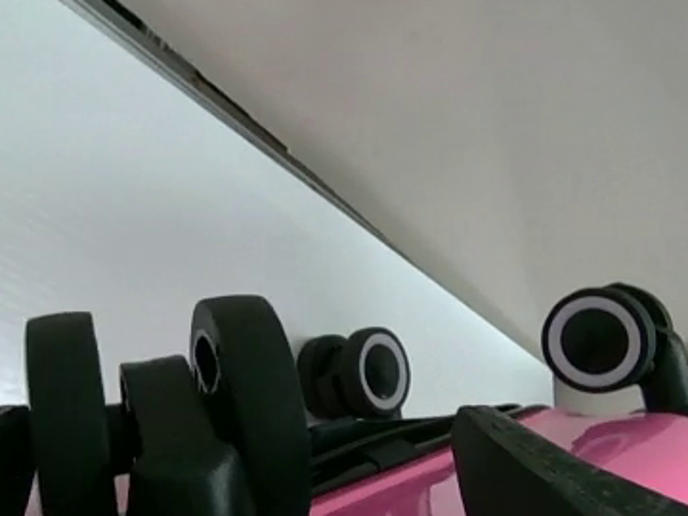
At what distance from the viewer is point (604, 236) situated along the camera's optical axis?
61.7cm

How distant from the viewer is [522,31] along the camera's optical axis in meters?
0.419

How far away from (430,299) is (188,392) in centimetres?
52.2

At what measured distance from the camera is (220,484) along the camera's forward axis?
10.6cm

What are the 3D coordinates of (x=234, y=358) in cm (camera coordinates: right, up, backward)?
(-1.9, -1.7, -12.5)

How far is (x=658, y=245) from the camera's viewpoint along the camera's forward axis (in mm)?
630

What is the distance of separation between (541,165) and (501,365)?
27.9 centimetres

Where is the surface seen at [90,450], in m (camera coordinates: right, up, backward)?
(-0.040, -0.030, -0.113)

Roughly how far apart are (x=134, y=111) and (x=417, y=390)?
316 mm

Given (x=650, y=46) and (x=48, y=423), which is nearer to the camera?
(x=48, y=423)

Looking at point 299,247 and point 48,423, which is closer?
point 48,423

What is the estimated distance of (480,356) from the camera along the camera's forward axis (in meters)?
0.712

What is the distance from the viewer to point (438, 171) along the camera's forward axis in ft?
1.766

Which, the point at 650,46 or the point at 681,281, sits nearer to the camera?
the point at 650,46

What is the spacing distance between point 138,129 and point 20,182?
3.33 inches

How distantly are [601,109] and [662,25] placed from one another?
0.068m

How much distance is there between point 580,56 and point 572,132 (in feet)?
0.233

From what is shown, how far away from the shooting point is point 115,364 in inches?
13.39

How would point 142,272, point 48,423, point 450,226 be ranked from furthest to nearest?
point 450,226 → point 142,272 → point 48,423

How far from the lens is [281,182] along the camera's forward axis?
48.6 centimetres

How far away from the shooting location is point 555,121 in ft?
1.600

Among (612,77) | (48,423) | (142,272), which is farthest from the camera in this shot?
(612,77)

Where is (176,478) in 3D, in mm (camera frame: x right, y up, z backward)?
(-24, -32, -104)
